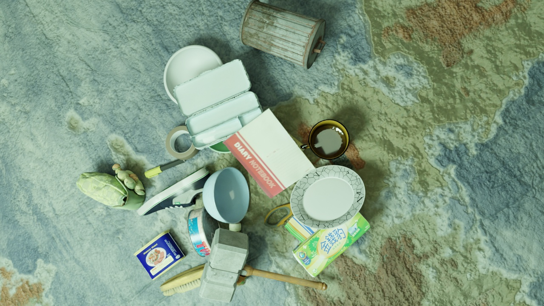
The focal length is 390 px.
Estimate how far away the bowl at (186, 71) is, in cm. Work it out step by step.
Opposite edges: (167, 95), (215, 52)
Actual size parallel to the image plane ≈ 17.9 cm
Size in pixels = √((215 − 167)² + (95 − 52)²) = 64 px
Depth = focal length × actual size / size in pixels = 390 × 17.9 / 64 = 109.1 cm
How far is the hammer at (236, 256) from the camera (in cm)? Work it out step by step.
Opposite edges: (207, 261), (326, 289)
Actual size parallel to the image plane ≈ 30.7 cm
Size in pixels = √((326 − 207)² + (289 − 261)²) = 122 px
Depth = focal length × actual size / size in pixels = 390 × 30.7 / 122 = 98.1 cm
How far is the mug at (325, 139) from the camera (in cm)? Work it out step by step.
Opposite edges: (310, 130), (347, 149)
Actual size parallel to the image plane ≈ 10.8 cm
Size in pixels = √((347 − 310)² + (149 − 130)²) = 42 px
Depth = focal length × actual size / size in pixels = 390 × 10.8 / 42 = 100.3 cm
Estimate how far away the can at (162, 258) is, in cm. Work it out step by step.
Opposite edges: (143, 266), (176, 243)
Actual size parallel to the image plane ≈ 11.6 cm
Size in pixels = √((176 − 143)² + (266 − 243)²) = 40 px
Depth = focal length × actual size / size in pixels = 390 × 11.6 / 40 = 113.1 cm
